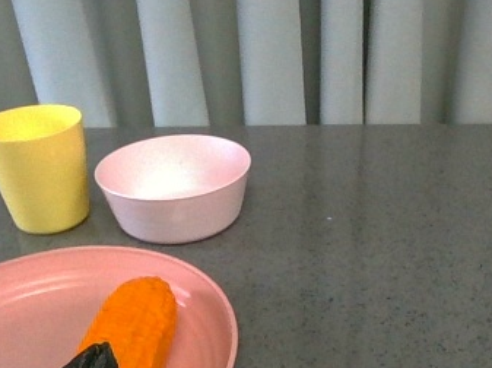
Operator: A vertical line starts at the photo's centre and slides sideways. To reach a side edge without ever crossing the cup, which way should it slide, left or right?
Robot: right
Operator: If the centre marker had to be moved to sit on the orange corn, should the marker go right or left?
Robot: left
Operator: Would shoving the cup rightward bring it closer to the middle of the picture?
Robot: yes
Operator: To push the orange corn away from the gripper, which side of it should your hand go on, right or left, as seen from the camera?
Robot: right
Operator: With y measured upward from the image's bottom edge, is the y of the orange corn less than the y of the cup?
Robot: yes
